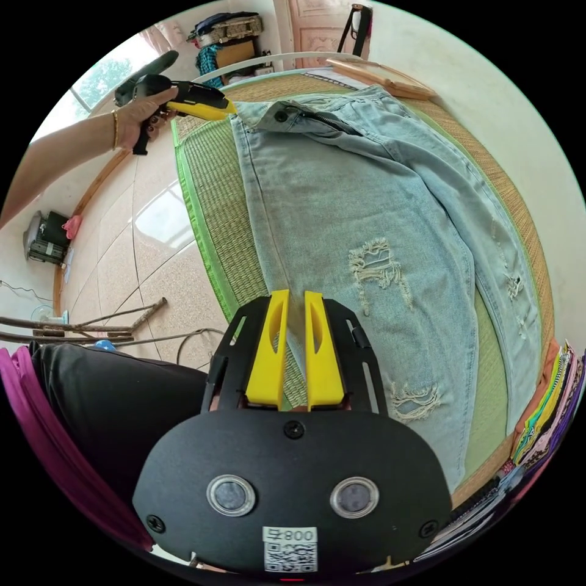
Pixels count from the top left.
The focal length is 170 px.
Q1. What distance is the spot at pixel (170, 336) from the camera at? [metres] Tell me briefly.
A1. The depth of the spot at pixel (170, 336) is 0.915 metres.

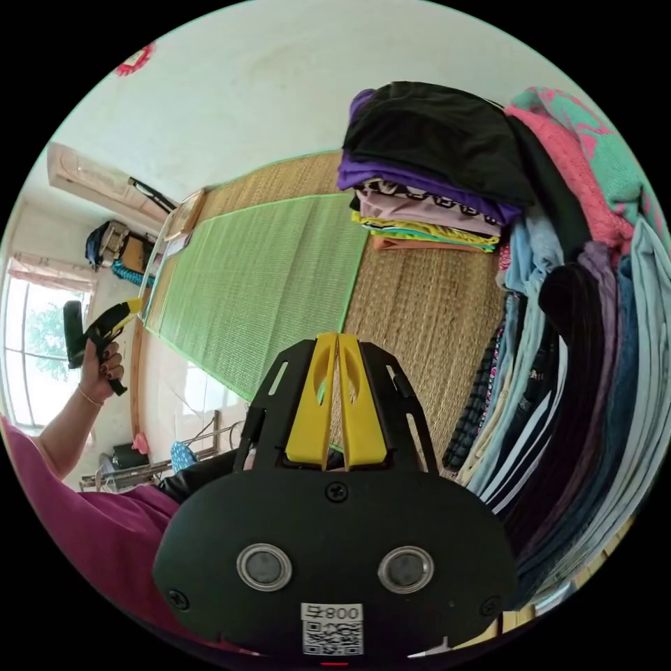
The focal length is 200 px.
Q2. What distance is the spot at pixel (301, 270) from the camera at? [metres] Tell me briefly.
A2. The depth of the spot at pixel (301, 270) is 0.649 metres.

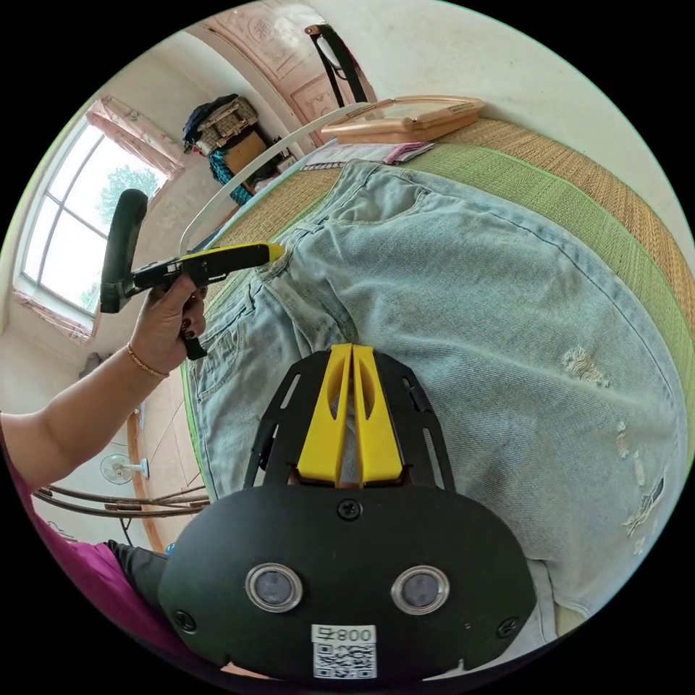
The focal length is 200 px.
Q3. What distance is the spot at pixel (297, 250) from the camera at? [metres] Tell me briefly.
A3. The depth of the spot at pixel (297, 250) is 0.270 metres.

